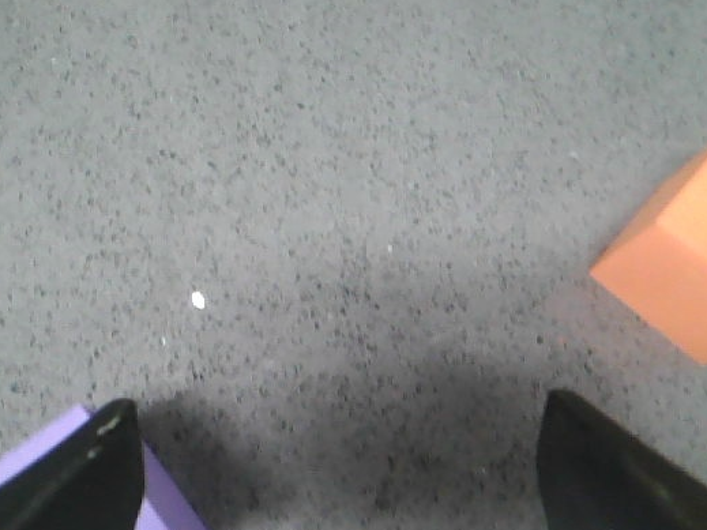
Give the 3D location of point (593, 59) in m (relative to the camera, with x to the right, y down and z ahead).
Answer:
(0.115, -0.099, 0.326)

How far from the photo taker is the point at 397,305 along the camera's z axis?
0.924 feet

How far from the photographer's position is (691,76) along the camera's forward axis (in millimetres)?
326

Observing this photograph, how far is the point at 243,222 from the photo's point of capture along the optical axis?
288 millimetres

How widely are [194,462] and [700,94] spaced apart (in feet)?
0.93

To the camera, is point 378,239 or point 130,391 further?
point 378,239

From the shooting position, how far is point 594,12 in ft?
1.10

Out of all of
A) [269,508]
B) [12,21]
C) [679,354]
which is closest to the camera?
[269,508]

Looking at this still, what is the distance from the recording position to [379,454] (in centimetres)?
26.3

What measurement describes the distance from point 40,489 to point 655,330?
0.26 metres

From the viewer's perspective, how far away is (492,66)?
1.053 ft

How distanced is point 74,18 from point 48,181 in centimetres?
8.3

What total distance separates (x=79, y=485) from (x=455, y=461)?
19.8cm

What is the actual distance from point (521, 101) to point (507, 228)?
64 mm

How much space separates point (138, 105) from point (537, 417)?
218mm

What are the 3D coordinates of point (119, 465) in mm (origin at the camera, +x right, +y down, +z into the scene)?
(-35, 30, 101)

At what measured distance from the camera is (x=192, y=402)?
264mm

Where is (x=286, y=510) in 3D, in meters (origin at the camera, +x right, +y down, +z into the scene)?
(-0.025, 0.093, 0.254)

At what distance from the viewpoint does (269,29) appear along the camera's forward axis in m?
0.32

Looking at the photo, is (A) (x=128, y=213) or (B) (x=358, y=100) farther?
(B) (x=358, y=100)

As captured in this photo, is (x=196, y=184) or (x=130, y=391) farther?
(x=196, y=184)

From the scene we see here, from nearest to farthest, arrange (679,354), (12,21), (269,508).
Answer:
(269,508)
(679,354)
(12,21)

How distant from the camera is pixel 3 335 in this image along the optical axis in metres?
0.27
